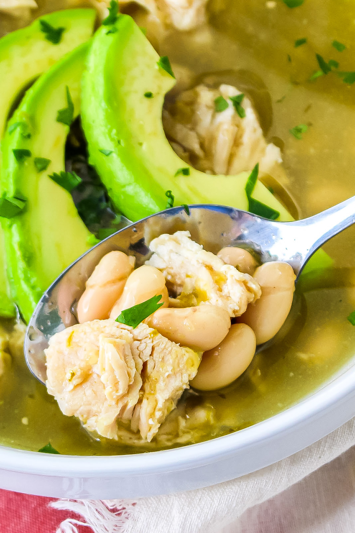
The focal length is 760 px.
**which is nearer, the chicken piece in broth at (117, 375) or the chopped cilantro at (255, 203)**
chicken piece in broth

**Length of the white bean at (271, 299)? I need it in centimeters. Just the number.**
1.8

**how wide the chicken piece in broth at (117, 375) is? I need it in centimeters. Just the number.**
2.3

**How far is it from the chopped cilantro at (255, 203) over to the chicken piece in broth at (117, 375)? I need it in centimeters. Just the number.**
5.5

